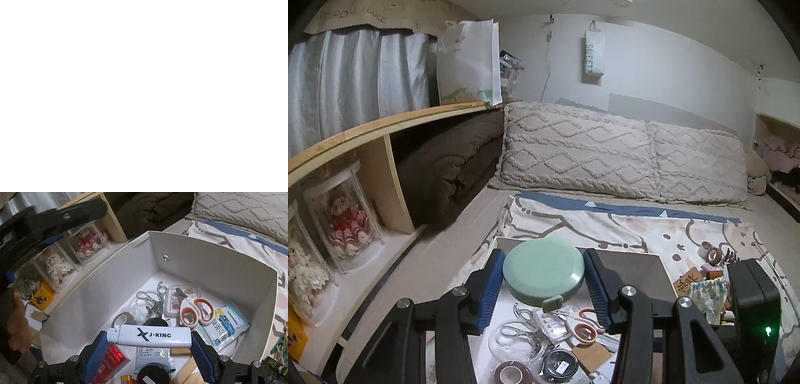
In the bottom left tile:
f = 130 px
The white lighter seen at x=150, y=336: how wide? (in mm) 18mm
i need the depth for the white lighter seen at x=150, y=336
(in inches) 4in
